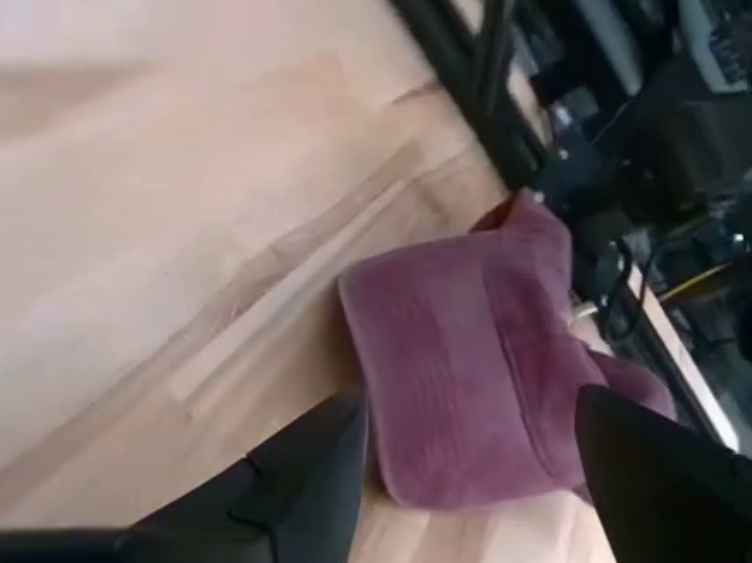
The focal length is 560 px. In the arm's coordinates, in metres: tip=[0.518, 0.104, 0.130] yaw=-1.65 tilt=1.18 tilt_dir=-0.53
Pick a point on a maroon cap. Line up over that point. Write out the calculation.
Maroon cap: at (475, 362)
Where the gripper would land: (166, 529)
Error right in the picture ≈ 0.099 m
Error up in the picture ≈ 0.084 m
Picture right, in the arm's axes = (cos(yaw), sin(yaw)) = (cos(-1.65), sin(-1.65)) = (-0.079, -0.997)
Picture up, in the arm's axes = (-sin(yaw), cos(yaw)) = (0.997, -0.079)
Move = error right × picture right + error up × picture up = 0.099 × (-0.079, -0.997) + 0.084 × (0.997, -0.079) = (0.076, -0.105) m
New position = tip + move = (0.518, 0.104) + (0.076, -0.105) = (0.594, -0.001) m
Length of the move = √(0.076² + (-0.105)²) = 0.130 m
Lined up before moving (within 0.02 m)? 0.130 ≥ 0.02, so no
